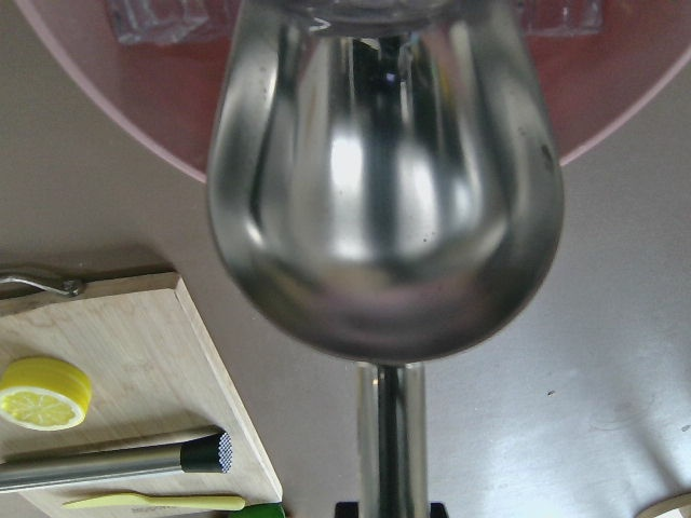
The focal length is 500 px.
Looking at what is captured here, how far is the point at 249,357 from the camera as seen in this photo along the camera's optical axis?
0.385 meters

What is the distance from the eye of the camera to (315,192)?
0.379 feet

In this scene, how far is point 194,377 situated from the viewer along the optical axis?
371 millimetres

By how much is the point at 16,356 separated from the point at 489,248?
13.70 inches

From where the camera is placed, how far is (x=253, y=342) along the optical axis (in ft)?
1.224

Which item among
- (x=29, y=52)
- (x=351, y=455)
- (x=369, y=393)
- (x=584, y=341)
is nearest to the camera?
(x=369, y=393)

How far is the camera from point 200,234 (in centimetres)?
30.2

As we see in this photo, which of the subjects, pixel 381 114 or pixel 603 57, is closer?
pixel 381 114

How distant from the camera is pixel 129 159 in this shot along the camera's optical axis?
0.867 feet

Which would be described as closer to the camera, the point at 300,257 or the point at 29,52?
the point at 300,257

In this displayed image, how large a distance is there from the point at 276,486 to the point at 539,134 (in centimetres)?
48.2

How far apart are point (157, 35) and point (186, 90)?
1.9cm

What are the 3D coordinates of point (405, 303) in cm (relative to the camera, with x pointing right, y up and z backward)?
(1.3, -1.1, -11.5)

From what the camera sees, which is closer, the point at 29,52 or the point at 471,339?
the point at 471,339

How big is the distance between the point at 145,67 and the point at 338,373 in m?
0.297

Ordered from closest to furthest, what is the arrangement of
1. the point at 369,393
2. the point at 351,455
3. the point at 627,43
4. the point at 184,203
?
the point at 369,393 → the point at 627,43 → the point at 184,203 → the point at 351,455

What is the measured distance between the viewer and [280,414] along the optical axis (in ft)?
1.459

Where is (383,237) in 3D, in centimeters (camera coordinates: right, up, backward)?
(0.8, 0.4, -11.3)

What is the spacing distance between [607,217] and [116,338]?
0.329 m

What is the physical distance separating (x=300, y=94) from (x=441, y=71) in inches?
1.31

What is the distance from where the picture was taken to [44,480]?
16.30 inches

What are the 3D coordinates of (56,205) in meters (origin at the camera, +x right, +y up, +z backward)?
(-0.164, 0.029, -0.281)

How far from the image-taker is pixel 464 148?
0.117 m
